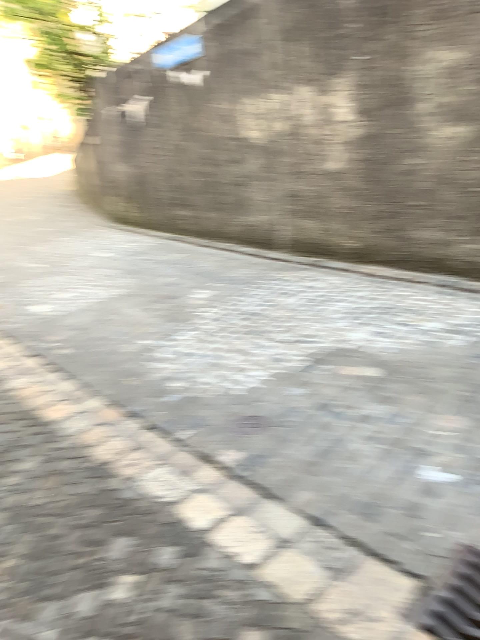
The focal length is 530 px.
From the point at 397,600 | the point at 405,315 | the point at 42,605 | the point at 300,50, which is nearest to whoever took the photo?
the point at 397,600

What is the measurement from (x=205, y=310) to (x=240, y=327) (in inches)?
20.5

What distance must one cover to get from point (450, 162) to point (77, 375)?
2.93 meters

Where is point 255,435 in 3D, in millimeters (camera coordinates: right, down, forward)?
(63, 528, 2404)

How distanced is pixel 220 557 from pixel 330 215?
142 inches

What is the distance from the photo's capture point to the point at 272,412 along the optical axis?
2570mm

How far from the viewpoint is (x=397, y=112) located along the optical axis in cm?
401

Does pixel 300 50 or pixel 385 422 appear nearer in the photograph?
pixel 385 422

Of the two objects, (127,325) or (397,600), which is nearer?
(397,600)

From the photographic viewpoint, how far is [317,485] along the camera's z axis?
2021 mm

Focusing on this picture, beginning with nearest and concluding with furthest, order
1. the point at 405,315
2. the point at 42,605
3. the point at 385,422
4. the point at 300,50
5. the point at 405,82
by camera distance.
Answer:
the point at 42,605
the point at 385,422
the point at 405,315
the point at 405,82
the point at 300,50

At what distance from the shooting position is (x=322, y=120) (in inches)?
181

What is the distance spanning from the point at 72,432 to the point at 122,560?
3.24 ft

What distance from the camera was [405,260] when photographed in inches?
167

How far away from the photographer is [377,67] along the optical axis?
4.07m

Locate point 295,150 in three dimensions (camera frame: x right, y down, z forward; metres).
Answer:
(0.50, -1.55, 4.91)

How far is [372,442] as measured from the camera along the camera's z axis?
222 cm

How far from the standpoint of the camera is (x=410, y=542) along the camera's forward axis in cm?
170

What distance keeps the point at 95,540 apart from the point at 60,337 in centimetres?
236

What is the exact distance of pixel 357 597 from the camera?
1.51m

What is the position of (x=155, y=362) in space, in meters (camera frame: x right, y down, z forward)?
(-0.54, 0.28, 3.33)

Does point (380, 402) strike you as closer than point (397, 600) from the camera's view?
No

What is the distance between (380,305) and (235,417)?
1.60 m
